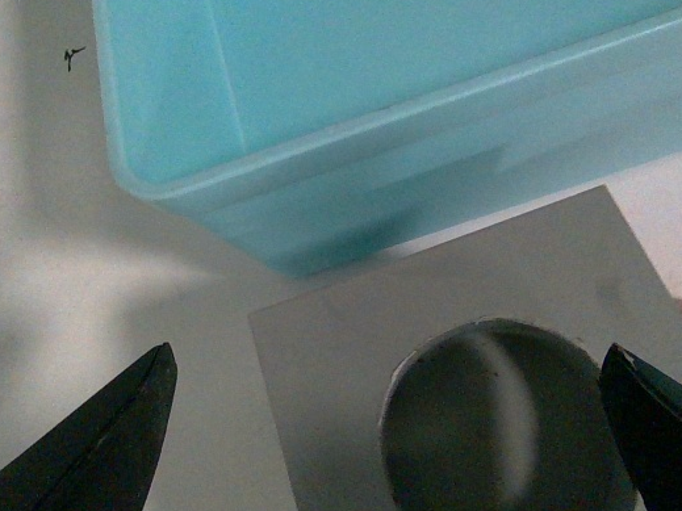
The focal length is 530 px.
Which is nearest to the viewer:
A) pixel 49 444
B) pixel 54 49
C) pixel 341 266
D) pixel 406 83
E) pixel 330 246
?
pixel 49 444

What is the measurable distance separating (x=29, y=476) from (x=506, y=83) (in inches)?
4.22

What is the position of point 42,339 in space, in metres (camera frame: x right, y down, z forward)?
(-0.128, 0.036, 0.221)

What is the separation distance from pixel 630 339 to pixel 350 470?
0.212ft

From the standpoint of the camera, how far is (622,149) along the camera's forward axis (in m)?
0.175

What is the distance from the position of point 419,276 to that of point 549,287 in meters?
0.029

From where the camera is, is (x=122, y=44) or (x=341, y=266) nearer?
(x=122, y=44)

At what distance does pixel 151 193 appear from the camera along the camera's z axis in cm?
11.2

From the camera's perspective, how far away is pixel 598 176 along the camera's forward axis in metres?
0.198

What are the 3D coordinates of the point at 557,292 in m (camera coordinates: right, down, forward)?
(0.048, 0.008, 0.117)

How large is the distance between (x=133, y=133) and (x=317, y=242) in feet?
0.226

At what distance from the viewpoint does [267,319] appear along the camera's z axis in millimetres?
124

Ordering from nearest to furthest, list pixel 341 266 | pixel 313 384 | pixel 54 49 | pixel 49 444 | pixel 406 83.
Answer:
1. pixel 49 444
2. pixel 313 384
3. pixel 341 266
4. pixel 406 83
5. pixel 54 49

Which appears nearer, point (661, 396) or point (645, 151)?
point (661, 396)

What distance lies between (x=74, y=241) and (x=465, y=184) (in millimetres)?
176

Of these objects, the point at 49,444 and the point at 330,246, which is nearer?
the point at 49,444

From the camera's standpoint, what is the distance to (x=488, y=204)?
0.620 feet

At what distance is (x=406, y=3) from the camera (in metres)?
0.245

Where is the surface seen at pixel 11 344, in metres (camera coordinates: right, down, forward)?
(-0.142, 0.039, 0.223)

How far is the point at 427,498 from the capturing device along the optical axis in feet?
0.363

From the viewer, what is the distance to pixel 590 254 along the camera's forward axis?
4.67 inches

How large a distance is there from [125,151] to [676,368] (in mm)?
126

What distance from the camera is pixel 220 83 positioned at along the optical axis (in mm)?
234
